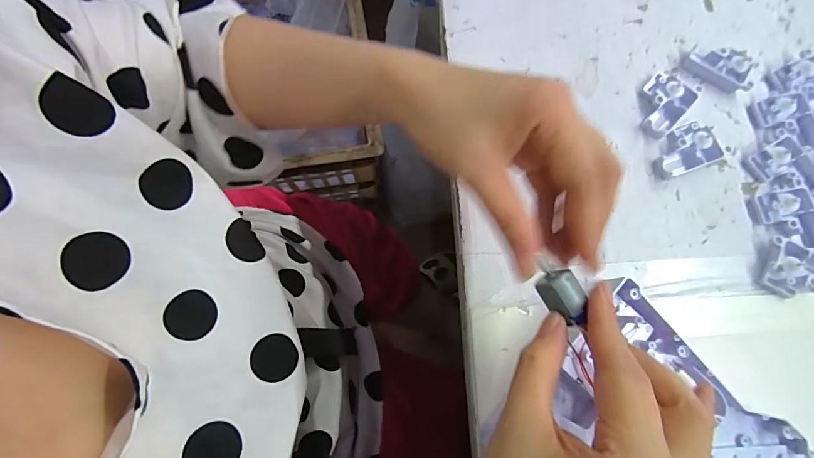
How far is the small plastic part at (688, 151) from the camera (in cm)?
29.8
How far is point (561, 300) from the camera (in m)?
0.191
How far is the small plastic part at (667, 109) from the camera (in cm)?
30.6
